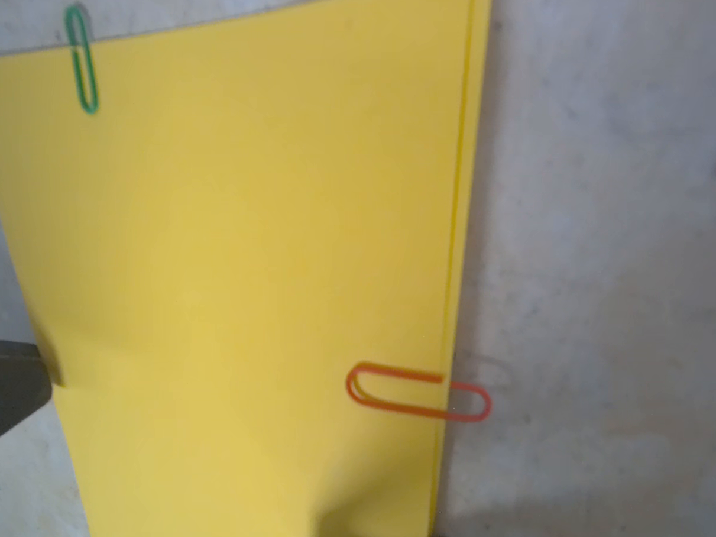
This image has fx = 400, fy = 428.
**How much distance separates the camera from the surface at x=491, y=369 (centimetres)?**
Around 7.4 cm.

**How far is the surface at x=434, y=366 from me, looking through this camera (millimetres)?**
Roughly 78 mm from the viewpoint.

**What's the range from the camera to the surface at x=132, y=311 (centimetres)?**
I'd say 11.3 cm.

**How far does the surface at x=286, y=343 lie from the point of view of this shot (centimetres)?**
The depth is 9.2 cm.

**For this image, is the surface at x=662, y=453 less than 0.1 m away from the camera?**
yep

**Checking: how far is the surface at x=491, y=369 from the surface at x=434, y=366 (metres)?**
Just about 0.011 m.

